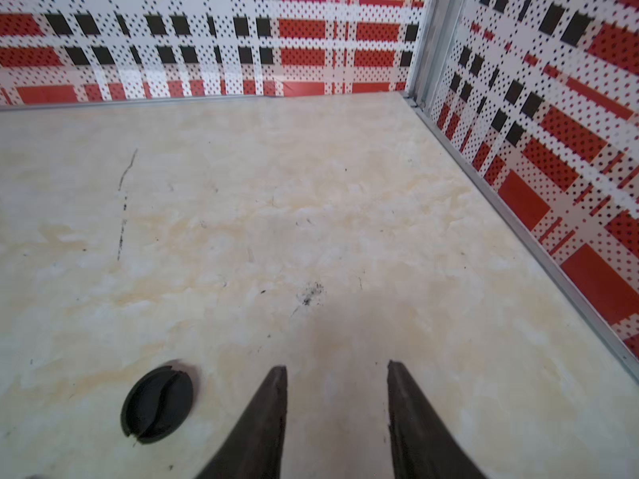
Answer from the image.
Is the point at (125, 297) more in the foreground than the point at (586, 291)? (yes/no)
Yes
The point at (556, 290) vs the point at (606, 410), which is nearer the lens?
The point at (606, 410)
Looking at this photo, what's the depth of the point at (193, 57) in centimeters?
40.8 cm
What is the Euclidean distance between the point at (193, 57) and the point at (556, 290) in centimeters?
52.5 cm
